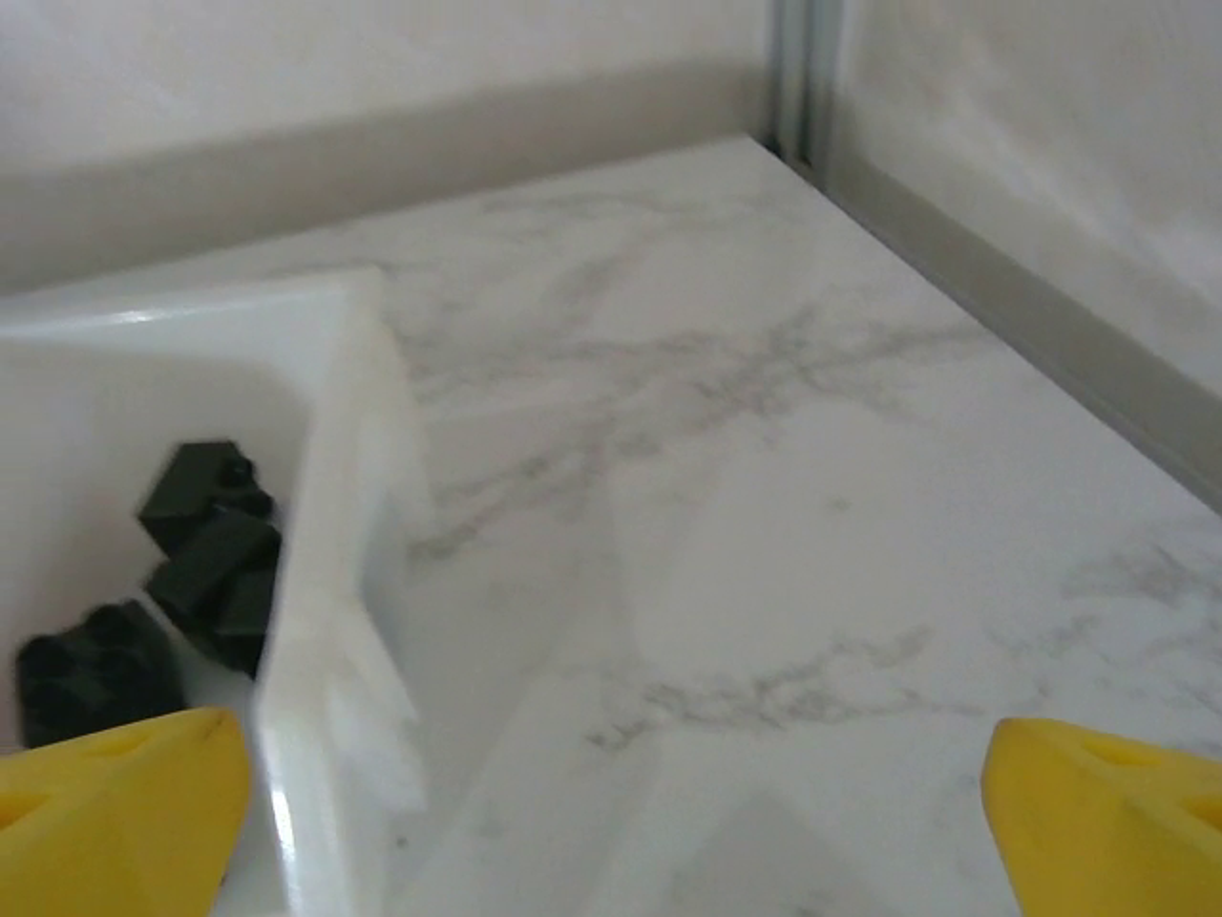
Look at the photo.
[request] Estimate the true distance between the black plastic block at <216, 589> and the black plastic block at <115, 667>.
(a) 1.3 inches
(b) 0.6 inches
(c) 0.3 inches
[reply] a
